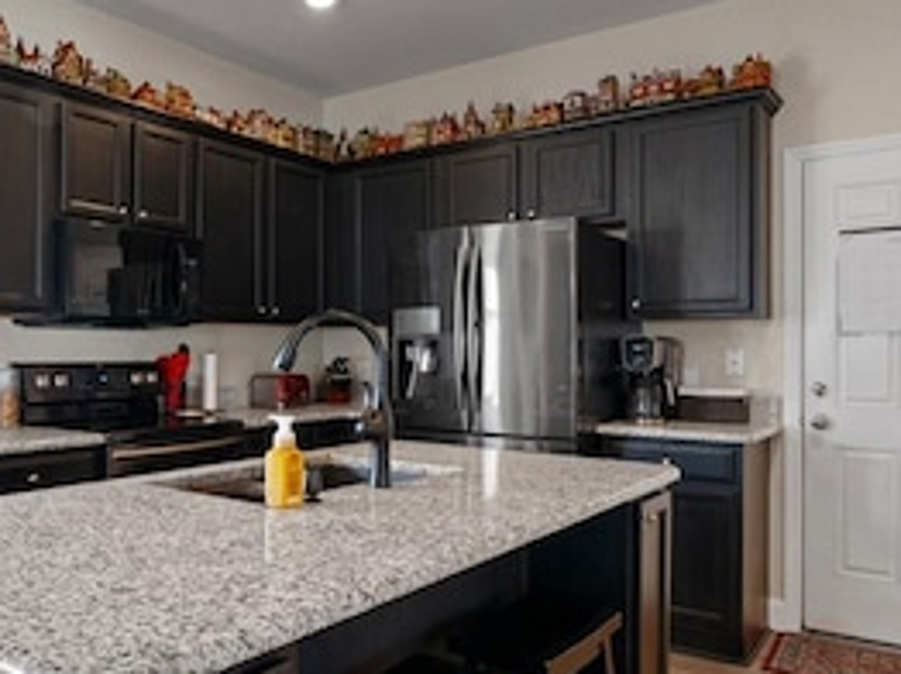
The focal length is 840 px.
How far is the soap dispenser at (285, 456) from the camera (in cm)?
168.0
